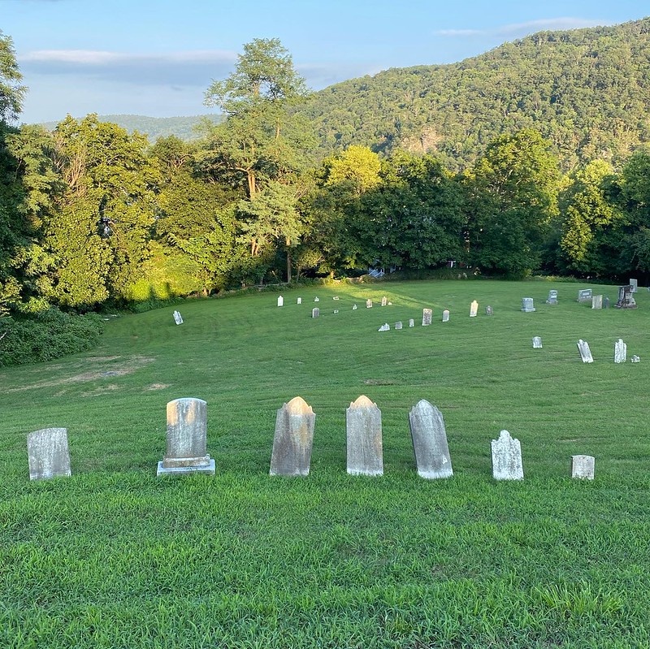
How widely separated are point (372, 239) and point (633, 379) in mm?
39974

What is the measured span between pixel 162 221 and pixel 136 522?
144 feet

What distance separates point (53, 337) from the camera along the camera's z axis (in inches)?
974

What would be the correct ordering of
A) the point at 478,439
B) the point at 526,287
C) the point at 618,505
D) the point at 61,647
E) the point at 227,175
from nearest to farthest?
the point at 61,647, the point at 618,505, the point at 478,439, the point at 526,287, the point at 227,175

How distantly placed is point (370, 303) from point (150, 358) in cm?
1443

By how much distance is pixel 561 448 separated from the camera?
8586 mm

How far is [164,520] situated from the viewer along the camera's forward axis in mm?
5316

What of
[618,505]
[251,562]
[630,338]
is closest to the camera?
[251,562]

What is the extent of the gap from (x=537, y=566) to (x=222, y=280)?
44.6 meters

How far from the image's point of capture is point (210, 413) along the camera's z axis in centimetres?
1148

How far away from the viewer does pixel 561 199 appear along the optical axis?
5941 centimetres

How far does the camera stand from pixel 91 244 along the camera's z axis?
37.2 meters

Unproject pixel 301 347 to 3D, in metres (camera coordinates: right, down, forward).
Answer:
(-0.99, 0.97, 23.48)

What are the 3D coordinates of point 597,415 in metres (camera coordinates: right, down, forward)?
(5.35, 1.79, 10.77)

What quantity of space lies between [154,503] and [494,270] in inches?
2041

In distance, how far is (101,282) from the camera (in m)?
37.3

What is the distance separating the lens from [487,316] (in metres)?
26.5

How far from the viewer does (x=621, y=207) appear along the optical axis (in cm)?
4809

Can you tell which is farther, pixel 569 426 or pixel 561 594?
pixel 569 426

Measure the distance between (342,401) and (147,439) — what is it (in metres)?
5.11

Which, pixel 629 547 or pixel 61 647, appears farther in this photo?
pixel 629 547

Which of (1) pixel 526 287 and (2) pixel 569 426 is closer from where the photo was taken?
(2) pixel 569 426

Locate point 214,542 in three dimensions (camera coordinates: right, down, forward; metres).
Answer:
(-0.97, 1.90, 4.78)
